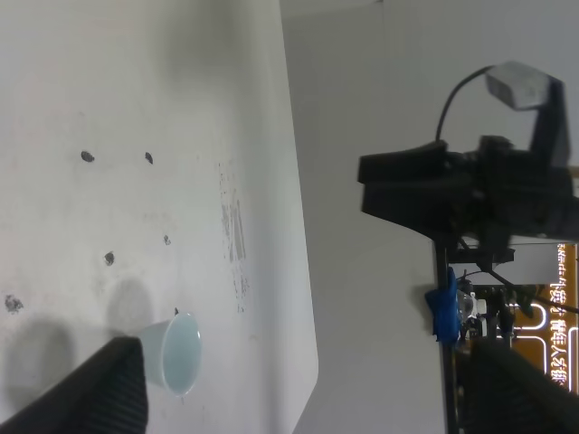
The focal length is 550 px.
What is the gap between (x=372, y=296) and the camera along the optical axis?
3.104ft

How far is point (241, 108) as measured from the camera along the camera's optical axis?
2.196 feet

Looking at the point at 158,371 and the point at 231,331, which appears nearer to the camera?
the point at 158,371

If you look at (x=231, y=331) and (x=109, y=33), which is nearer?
(x=109, y=33)

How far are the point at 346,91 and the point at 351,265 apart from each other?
292 millimetres

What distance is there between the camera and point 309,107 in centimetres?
91.9

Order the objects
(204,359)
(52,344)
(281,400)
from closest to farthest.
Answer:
1. (52,344)
2. (204,359)
3. (281,400)

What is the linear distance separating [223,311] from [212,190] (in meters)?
0.128

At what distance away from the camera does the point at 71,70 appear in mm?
372

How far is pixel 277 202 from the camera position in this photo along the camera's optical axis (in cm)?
77.6

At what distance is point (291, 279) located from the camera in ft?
2.676

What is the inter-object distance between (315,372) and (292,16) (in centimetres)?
58.8

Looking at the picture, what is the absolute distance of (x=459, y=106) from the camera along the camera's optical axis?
0.875 meters

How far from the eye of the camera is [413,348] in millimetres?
946

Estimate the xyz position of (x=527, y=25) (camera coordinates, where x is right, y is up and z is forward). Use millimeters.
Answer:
(358, 285, 837)

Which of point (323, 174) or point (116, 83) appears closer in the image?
point (116, 83)

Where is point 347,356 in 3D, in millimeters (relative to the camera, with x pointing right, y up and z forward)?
(102, -250, 973)

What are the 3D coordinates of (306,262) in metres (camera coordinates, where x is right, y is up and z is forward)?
(0.027, -0.079, 0.905)

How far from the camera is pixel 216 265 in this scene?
22.41 inches

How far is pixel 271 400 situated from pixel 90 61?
0.479 meters

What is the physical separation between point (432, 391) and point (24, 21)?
2.784ft

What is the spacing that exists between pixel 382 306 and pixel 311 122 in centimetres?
33.6

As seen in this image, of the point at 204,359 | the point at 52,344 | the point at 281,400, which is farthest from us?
the point at 281,400
